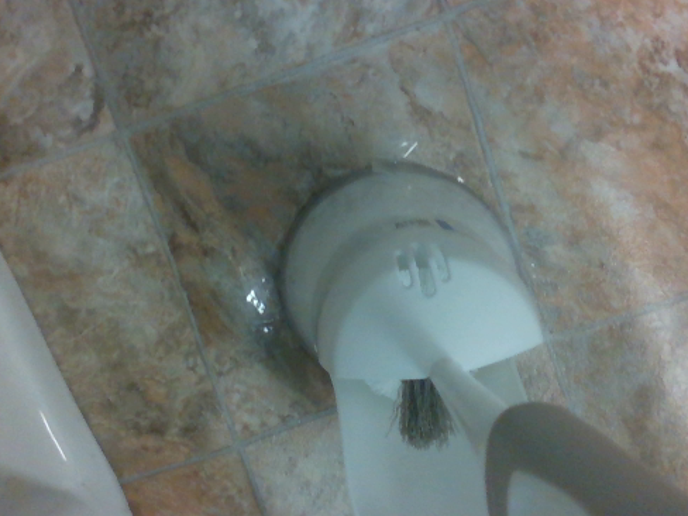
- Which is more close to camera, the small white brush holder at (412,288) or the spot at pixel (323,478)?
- The small white brush holder at (412,288)
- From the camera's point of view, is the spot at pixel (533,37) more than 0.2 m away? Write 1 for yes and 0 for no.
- 1
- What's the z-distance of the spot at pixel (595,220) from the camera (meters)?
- 0.493 m
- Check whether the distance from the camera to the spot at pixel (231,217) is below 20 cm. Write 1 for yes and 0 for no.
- 0
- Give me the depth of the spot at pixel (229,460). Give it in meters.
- 0.514 m
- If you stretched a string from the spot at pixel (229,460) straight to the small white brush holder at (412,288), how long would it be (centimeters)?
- 23.2 cm
